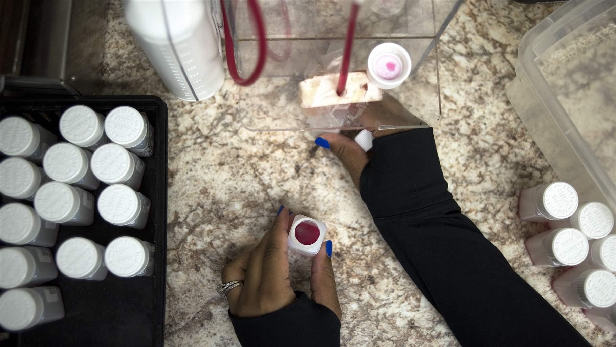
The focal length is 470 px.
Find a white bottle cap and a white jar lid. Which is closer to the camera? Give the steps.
White bottle cap: pixel (388, 66), depth ≈ 47.0 cm
White jar lid: pixel (79, 258), depth ≈ 42.0 cm
Depths: 42.0 < 47.0
Answer: white jar lid
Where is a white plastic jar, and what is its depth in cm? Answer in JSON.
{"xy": [557, 248], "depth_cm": 48.3}
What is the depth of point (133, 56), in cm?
55.0
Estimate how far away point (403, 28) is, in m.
0.498
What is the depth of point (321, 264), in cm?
50.0
